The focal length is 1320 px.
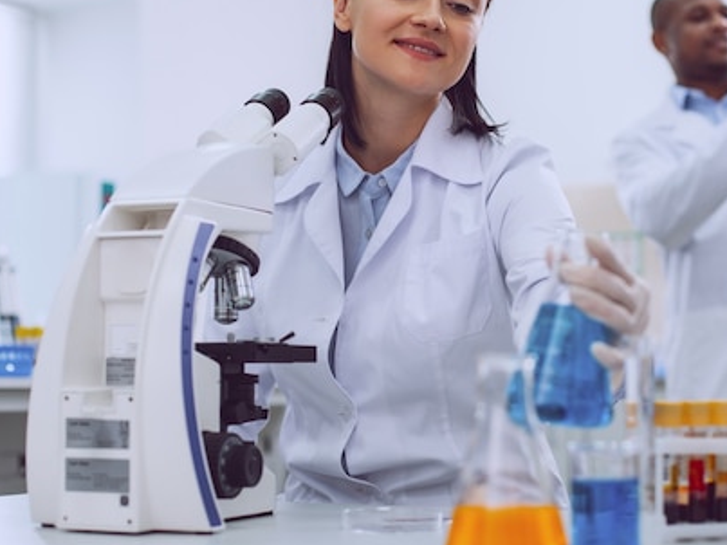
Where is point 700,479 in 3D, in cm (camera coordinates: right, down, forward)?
(31, 19, 119)

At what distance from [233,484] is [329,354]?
0.42 meters

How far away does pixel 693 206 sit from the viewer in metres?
3.06

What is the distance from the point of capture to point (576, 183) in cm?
468

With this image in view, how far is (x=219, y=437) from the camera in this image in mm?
1408

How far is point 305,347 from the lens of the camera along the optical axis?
1557 mm

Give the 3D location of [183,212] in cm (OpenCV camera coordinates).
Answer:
(-19, -6, 137)

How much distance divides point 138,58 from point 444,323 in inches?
111

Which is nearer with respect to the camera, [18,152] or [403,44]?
[403,44]

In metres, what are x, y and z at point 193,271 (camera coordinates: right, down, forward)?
(-0.17, 0.00, 1.36)

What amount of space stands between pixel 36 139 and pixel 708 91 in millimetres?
2262

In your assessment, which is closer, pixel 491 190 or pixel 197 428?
pixel 197 428

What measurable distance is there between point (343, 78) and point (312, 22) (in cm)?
338

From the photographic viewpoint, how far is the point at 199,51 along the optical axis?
4661mm

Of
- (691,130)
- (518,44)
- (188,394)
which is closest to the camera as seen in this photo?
(188,394)

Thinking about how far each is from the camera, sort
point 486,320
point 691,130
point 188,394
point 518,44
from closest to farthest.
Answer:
point 188,394, point 486,320, point 691,130, point 518,44

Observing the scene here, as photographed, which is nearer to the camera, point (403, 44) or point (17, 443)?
point (403, 44)

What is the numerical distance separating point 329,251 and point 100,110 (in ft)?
8.94

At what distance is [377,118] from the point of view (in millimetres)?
2021

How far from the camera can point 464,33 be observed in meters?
1.87

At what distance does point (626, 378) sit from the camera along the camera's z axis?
111 centimetres

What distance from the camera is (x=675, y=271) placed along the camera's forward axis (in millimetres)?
3277

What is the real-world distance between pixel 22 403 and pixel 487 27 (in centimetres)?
268
